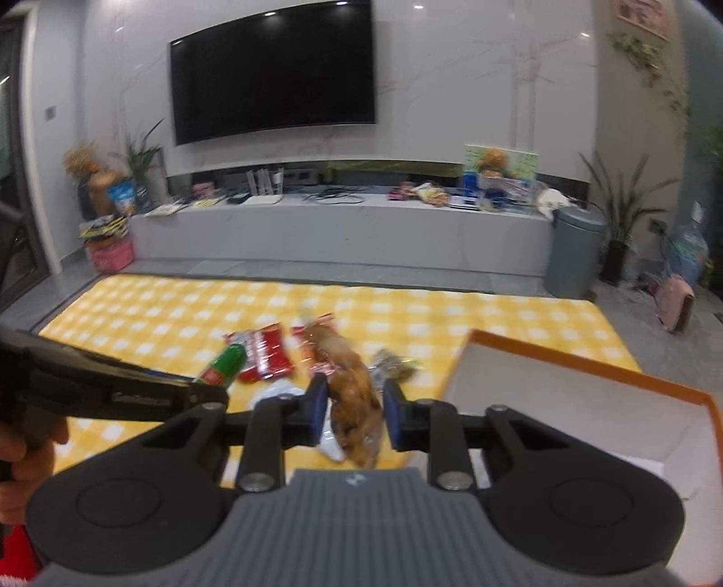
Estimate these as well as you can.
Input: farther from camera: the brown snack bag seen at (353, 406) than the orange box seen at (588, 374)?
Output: no
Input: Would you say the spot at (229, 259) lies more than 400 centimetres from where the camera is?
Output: no
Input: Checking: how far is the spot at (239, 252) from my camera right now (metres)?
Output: approximately 1.763 metres
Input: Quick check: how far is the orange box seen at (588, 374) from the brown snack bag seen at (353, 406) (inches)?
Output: approximately 10.3 inches
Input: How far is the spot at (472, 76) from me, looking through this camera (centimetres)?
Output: approximately 132.1 centimetres
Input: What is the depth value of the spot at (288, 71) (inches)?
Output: approximately 53.6 inches
